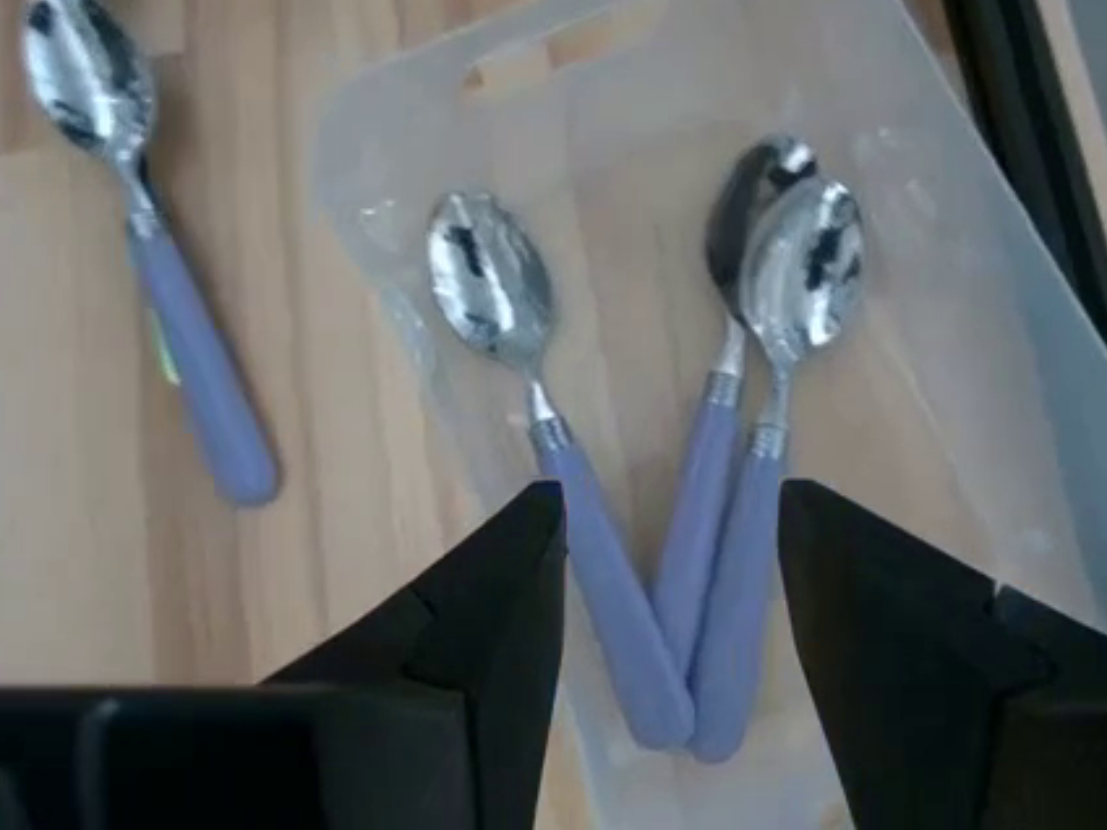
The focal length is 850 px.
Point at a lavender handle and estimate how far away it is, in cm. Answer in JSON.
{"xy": [648, 682], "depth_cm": 23.2}
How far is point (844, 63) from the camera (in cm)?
27.8
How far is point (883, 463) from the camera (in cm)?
25.4
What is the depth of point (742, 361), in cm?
25.2
